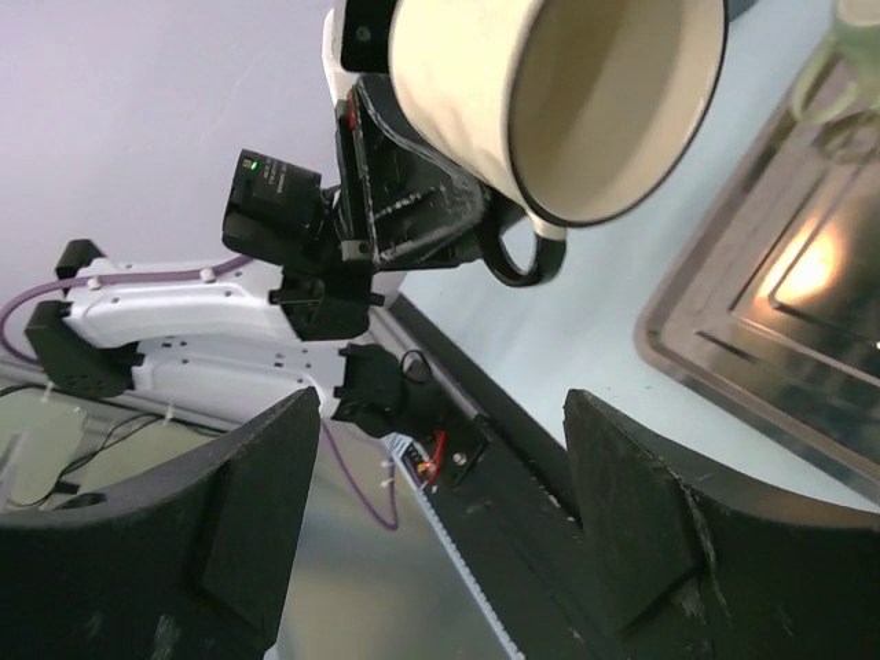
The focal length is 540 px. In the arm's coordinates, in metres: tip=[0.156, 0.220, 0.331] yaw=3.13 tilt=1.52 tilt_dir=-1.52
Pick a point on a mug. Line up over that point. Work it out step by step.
Mug: at (569, 103)
Spot straight below the gripper: (837, 556)
Error right in the image ≈ 0.046 m (as if seen from straight overhead; perspective puts the point's pixel left of the landing spot)
Error up in the image ≈ 0.110 m
Image right, in the arm's axes = (cos(yaw), sin(yaw)) = (cos(3.13), sin(3.13)) = (-1.000, 0.012)
Image up, in the arm's axes = (-sin(yaw), cos(yaw)) = (-0.012, -1.000)
Move = error right × image right + error up × image up = 0.046 × (-1.000, 0.012) + 0.110 × (-0.012, -1.000) = (-0.047, -0.109) m
Goal = tip + move = (0.156, 0.220) + (-0.047, -0.109) = (0.109, 0.111) m
Length of the move = √((-0.047)² + (-0.109)²) = 0.119 m
Lined up already (within 0.02 m)? 0.119 ≥ 0.02, so no
